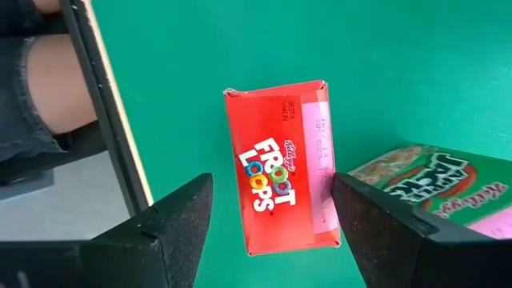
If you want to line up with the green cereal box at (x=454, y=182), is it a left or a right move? right
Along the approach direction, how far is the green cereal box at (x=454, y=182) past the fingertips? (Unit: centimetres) 3 centimetres
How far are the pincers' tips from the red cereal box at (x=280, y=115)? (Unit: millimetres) 30 millimetres
